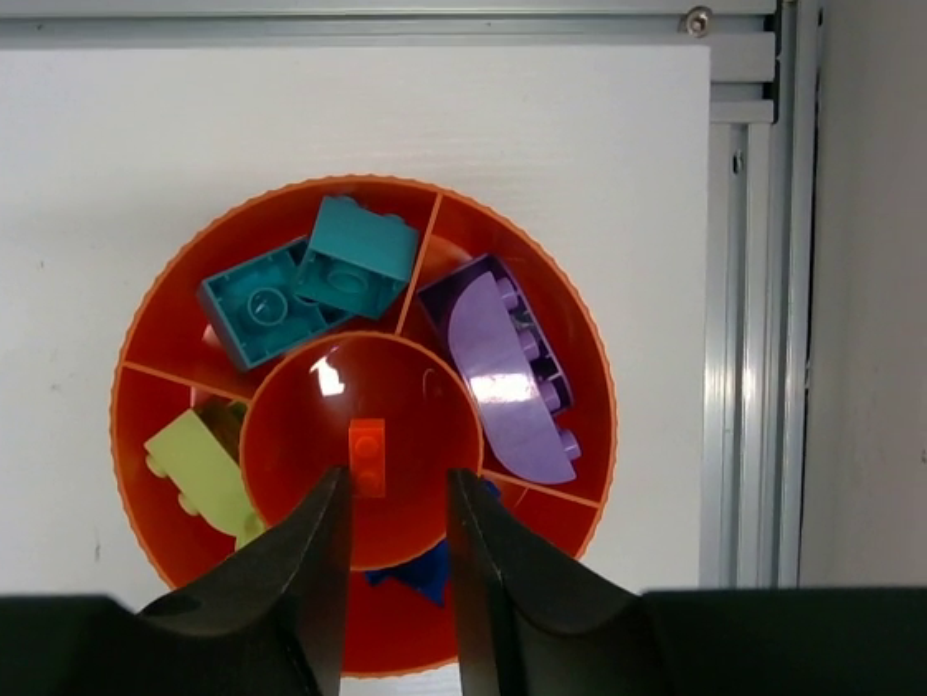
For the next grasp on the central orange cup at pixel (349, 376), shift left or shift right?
left
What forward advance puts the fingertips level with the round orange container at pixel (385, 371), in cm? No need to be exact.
4
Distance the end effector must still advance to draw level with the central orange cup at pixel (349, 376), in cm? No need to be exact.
4
